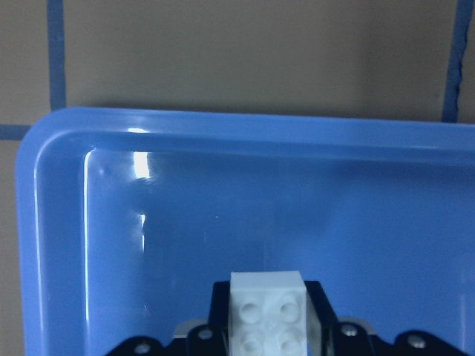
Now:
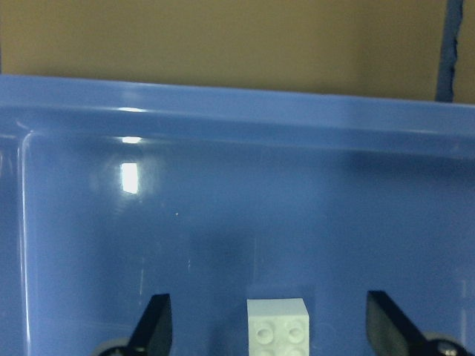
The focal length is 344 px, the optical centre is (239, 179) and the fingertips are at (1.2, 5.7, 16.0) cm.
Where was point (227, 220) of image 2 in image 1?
[246, 220]
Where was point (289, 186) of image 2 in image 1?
[302, 191]
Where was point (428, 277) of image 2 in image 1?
[430, 265]
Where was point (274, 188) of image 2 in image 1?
[288, 192]
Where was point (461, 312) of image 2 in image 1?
[460, 296]
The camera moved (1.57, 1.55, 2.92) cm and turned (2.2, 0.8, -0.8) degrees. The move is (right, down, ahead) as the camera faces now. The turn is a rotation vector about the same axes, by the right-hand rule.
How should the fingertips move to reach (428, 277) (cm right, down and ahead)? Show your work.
Same point in image 1: (430, 265)
Lens distortion: small
With the camera's turn undone = (430, 265) rotated by (-2.2, -0.8, 0.8) degrees = (424, 281)
Disparity in x = 424 - 428 = -4 px, too small to triangulate
Depth by eye ≈ 19.6 cm
Right of the camera = (x - centre x) · depth / focal length = (428 - 239) · 19.6 / 344 = 10.8 cm
Down from the camera = (y - centre y) · depth / focal length = (277 - 179) · 19.6 / 344 = 5.6 cm
Offset = (right, down, depth) - fingertips = (10.8, 5.6, 19.6) - (1.2, 5.7, 16.0) = (9.6, -0.1, 3.6) cm
Between the fingers? no
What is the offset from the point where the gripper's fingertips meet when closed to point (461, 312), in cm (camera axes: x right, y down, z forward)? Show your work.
Same point in image 1: (460, 296)
Lens distortion: small
With the camera's turn undone = (460, 296) rotated by (-2.2, -0.8, 0.8) degrees = (455, 313)
Disparity in x = 455 - 461 = -6 px, too small to triangulate
Depth by eye ≈ 19.9 cm
Right of the camera = (x - centre x) · depth / focal length = (461 - 239) · 19.9 / 344 = 12.8 cm
Down from the camera = (y - centre y) · depth / focal length = (312 - 179) · 19.9 / 344 = 7.7 cm
Offset = (right, down, depth) - fingertips = (12.8, 7.7, 19.9) - (1.2, 5.7, 16.0) = (11.6, 2.0, 3.9) cm
Between the fingers? no
